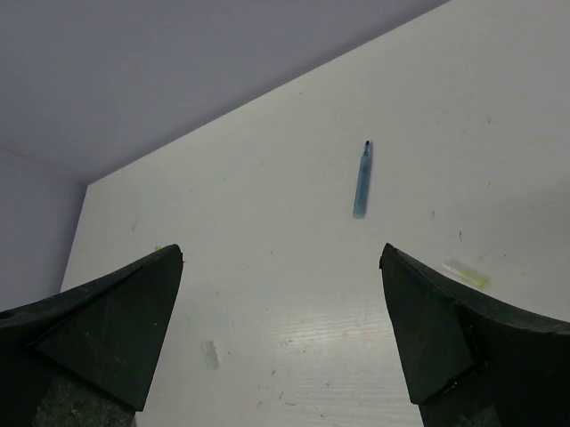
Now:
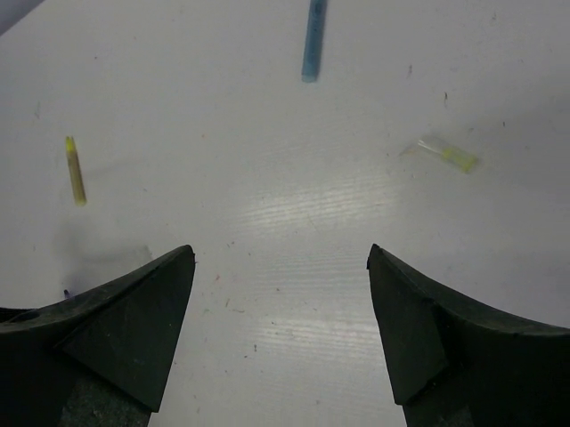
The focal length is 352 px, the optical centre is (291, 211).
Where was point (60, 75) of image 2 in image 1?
[158, 200]
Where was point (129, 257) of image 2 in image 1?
[194, 351]
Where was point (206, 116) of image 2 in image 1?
[275, 238]
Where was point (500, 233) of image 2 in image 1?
hidden
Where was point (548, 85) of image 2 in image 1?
[532, 230]
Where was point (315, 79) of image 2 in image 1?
[363, 217]
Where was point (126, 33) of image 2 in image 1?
[217, 175]
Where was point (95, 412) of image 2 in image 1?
on the gripper
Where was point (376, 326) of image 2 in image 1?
[415, 420]
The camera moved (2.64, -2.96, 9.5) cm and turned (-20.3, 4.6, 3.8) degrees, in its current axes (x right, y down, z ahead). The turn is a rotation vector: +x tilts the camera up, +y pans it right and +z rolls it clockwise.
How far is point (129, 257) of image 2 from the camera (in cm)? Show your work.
In image 1: (194, 351)
Lens distortion: small
Without the rotation = (194, 351) rotated by (20.3, -4.6, -3.8) degrees = (176, 228)
Disparity in x = 176 - 129 = 47 px
Pixels from centre = 176 - 291 = -115 px
Depth = (focal length * move right - pixels from centre * move ahead) / disparity = (352 * 2.64 - (-115) * 9.5) / 47 = (929.28 - (-1092.5)) / 47 = 2021.78 / 47 = 43.0 cm
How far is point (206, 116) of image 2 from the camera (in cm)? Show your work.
In image 1: (275, 238)
Lens distortion: small
Without the rotation = (275, 238) rotated by (20.3, -4.6, -3.8) degrees = (243, 112)
Disparity in x = 243 - 206 = 37 px
Pixels from centre = 243 - 291 = -48 px
Depth = (focal length * move right - pixels from centre * move ahead) / disparity = (352 * 2.64 - (-48) * 9.5) / 37 = (929.28 - (-456)) / 37 = 1385.28 / 37 = 37.4 cm
